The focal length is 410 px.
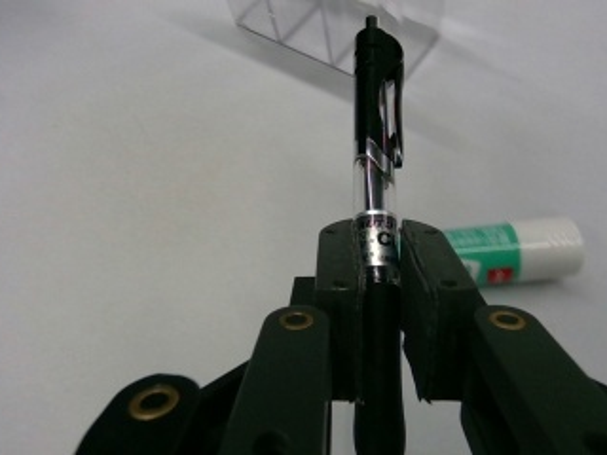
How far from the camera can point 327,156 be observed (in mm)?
223

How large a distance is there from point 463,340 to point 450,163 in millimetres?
154

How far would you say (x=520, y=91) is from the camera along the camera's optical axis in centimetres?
21.8

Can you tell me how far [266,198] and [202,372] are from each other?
90 mm

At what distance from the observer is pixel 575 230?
0.157 meters

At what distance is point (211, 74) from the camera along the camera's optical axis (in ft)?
0.871

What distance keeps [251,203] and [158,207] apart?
0.051m

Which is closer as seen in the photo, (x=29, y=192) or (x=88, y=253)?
(x=88, y=253)

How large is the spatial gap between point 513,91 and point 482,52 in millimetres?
34

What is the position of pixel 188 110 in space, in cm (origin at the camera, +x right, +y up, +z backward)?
(-6.8, 7.0, -25.6)

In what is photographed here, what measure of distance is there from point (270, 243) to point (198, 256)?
0.121ft

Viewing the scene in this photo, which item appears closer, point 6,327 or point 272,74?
point 6,327

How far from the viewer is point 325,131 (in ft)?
0.757

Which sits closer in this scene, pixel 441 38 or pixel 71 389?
pixel 71 389

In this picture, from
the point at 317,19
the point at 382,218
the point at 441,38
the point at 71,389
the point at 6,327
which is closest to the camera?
the point at 382,218

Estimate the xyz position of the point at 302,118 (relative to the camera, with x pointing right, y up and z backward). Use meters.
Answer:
(0.000, 0.063, -0.238)

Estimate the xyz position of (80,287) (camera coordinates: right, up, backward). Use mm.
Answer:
(-111, -30, -217)

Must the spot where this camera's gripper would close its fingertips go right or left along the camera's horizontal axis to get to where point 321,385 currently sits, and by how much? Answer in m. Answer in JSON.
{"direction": "left", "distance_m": 0.017}

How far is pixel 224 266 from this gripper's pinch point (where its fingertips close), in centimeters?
11.3

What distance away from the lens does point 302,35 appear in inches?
10.43

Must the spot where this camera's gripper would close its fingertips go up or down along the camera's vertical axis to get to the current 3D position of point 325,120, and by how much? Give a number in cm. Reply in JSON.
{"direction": "up", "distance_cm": 6.7}

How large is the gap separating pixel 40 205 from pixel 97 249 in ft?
0.166

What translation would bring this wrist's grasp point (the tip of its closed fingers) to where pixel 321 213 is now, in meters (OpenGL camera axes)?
(-0.010, 0.014, -0.098)

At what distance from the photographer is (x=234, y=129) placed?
24.3cm

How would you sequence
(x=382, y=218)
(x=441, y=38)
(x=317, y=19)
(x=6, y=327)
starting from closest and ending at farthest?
1. (x=382, y=218)
2. (x=6, y=327)
3. (x=441, y=38)
4. (x=317, y=19)

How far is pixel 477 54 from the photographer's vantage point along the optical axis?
23.5cm

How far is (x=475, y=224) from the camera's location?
0.191 m
